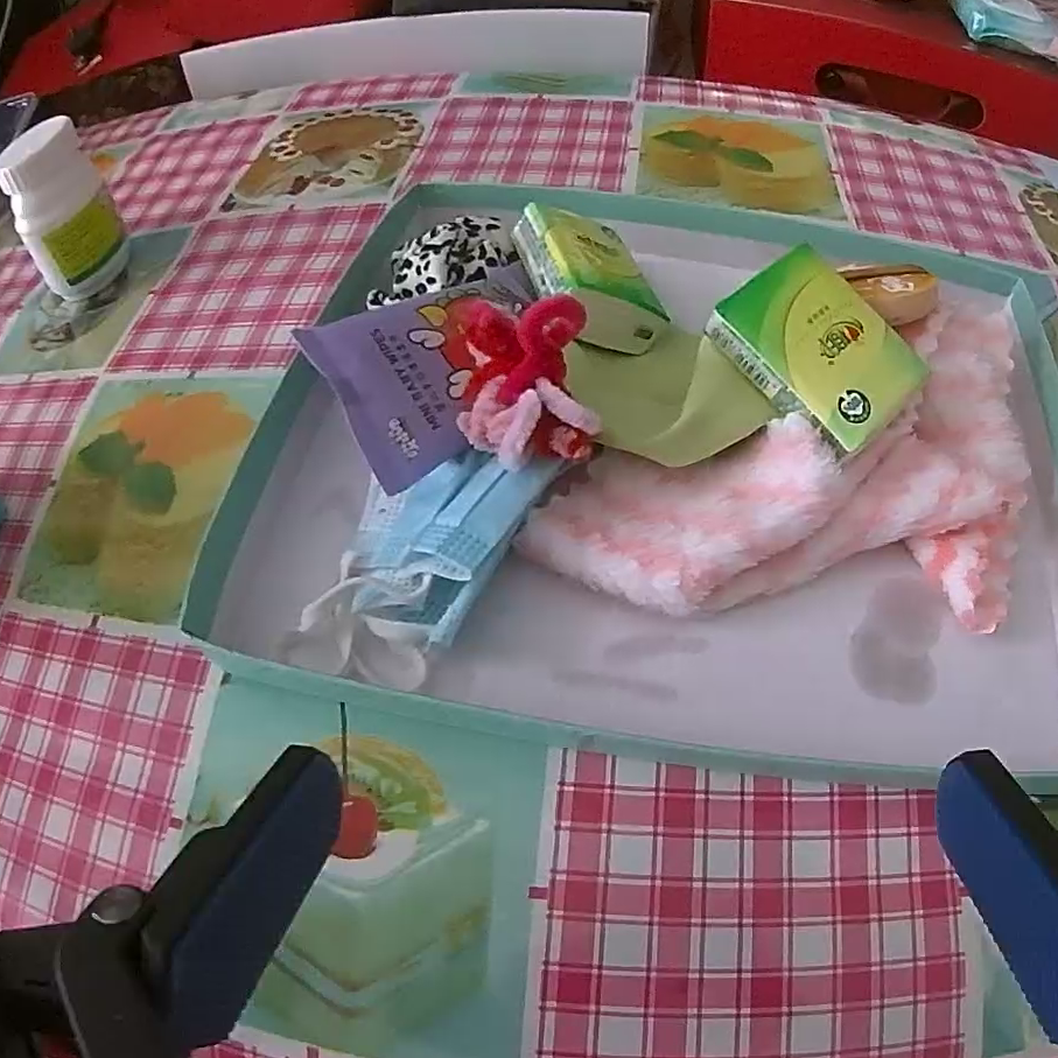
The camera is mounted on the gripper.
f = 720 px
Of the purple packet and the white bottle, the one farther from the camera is the white bottle.
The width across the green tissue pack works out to 0.06 m.
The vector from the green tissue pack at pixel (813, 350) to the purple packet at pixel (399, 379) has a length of 0.13 m.
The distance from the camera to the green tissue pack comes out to 0.21 m.
